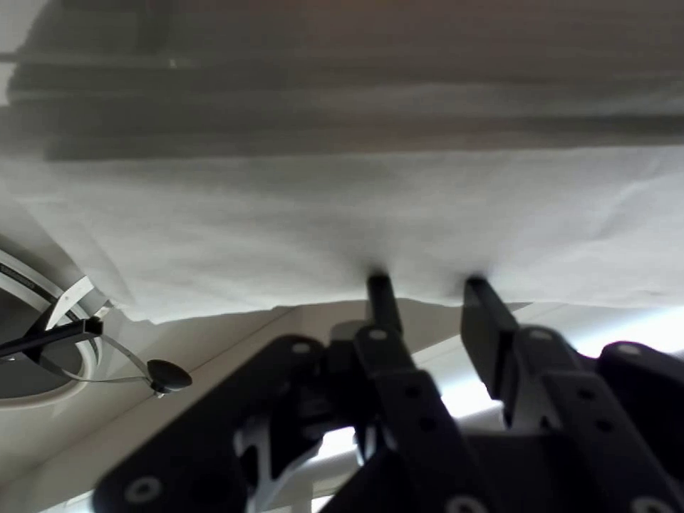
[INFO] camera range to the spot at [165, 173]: 112mm.
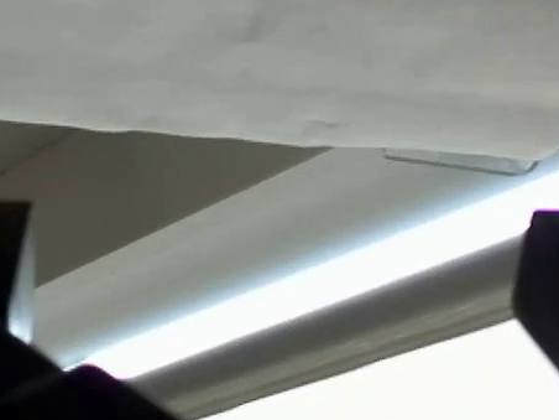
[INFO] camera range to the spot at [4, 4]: 223mm.
